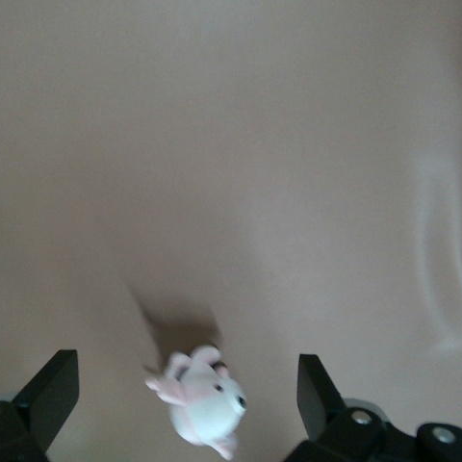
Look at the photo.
**in my own camera frame should I move up or down so I'm pointing straight at the toy**
It has to go down to point at the toy.

**How far to the side of the end effector does the toy lie?**
Approximately 0.3 cm to the right.

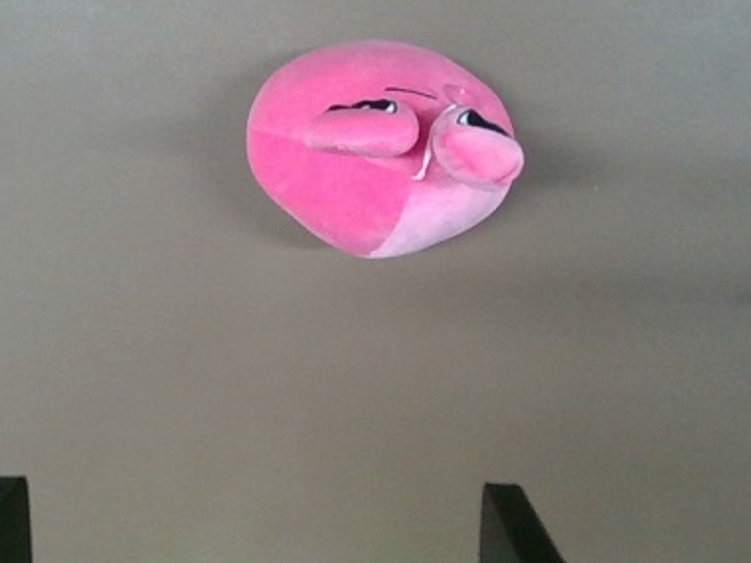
**in my own camera frame should I move up or down so I'm pointing straight at the pink toy**
It has to go up to point at the pink toy.

**How far to the side of the end effector does the pink toy lie?**
Approximately 5.1 cm to the right.

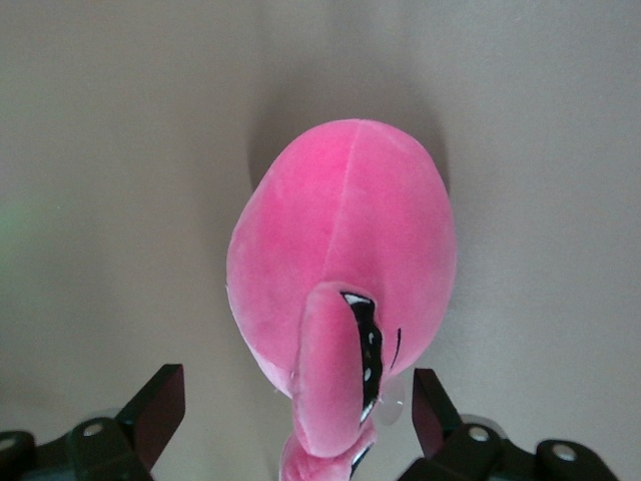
**in my own camera frame should I move up or down so I'm pointing straight at the pink toy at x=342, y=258**
It has to go up to point at the pink toy.

**How far to the side of the end effector does the pink toy lie?**
Approximately 1.8 cm to the right.

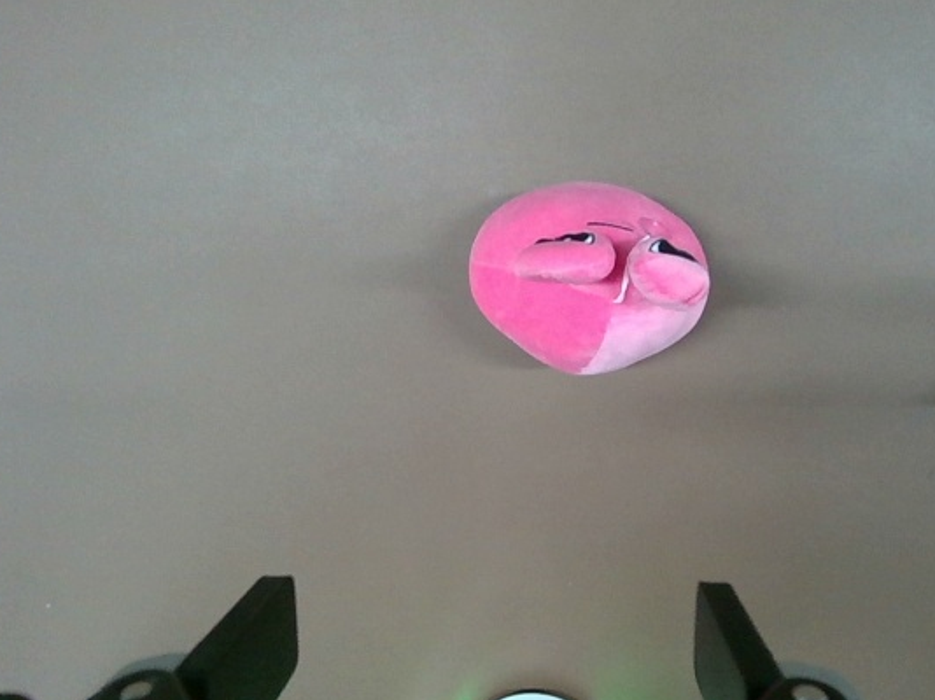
**in my own camera frame should I move up or down so I'm pointing straight at the pink toy**
It has to go up to point at the pink toy.

**How far to the side of the end effector does the pink toy lie?**
Approximately 4.2 cm to the right.

